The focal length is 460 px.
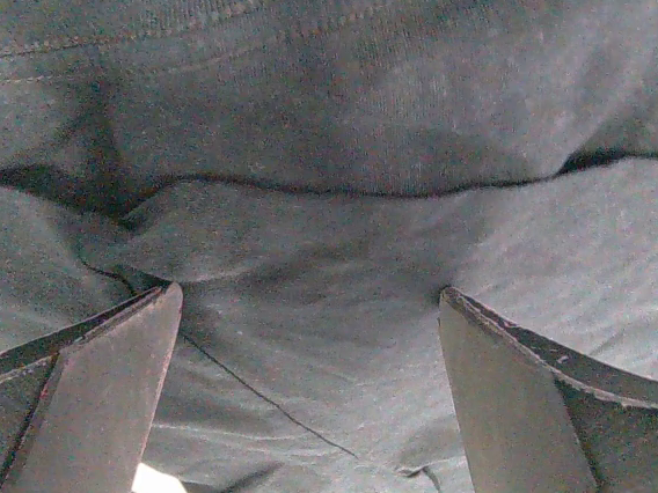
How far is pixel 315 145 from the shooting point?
118 millimetres

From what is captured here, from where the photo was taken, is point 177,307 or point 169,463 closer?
point 177,307

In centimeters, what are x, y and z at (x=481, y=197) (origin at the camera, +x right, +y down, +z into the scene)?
(4.5, -1.5, 13.4)

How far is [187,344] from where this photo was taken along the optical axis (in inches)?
6.31

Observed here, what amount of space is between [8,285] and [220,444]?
0.129 metres

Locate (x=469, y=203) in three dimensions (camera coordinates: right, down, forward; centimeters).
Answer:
(4.2, -1.3, 13.5)

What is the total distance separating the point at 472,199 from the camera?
134 millimetres

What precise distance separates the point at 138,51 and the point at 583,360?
0.375 feet

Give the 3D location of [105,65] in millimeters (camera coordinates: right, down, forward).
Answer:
(-51, -42, 102)

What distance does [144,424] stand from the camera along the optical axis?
12.2 centimetres

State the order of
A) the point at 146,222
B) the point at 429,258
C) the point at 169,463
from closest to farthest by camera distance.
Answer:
the point at 146,222 → the point at 429,258 → the point at 169,463

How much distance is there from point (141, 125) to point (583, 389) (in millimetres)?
109

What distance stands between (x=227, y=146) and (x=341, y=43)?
38 millimetres

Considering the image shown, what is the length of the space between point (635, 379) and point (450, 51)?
0.255 feet

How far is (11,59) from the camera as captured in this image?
0.322 ft

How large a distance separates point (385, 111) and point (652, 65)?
7.6cm

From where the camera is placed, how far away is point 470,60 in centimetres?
10.7

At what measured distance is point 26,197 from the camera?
11.7cm

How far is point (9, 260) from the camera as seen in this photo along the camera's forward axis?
5.05 inches

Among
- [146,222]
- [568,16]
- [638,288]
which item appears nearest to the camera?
[568,16]

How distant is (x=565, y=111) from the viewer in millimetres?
124

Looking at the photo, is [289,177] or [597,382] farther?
[289,177]

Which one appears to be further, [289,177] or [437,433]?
[437,433]
